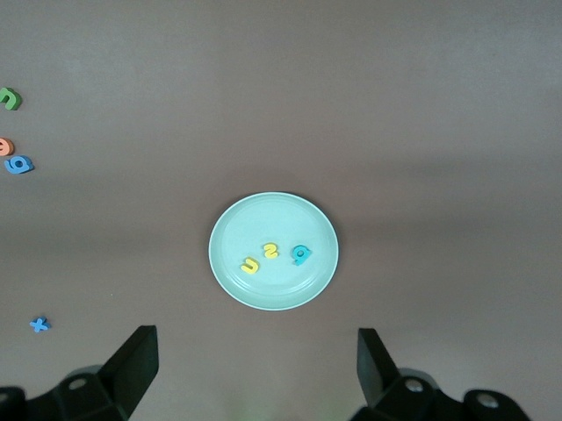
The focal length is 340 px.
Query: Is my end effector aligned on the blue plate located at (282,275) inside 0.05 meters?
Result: No.
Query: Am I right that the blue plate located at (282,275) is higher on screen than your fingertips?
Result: Yes.
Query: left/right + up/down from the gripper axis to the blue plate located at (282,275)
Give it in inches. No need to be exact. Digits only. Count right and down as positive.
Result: 1, 4
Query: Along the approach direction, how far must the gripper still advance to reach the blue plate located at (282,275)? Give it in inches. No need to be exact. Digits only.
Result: 15
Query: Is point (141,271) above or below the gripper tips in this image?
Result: Above.
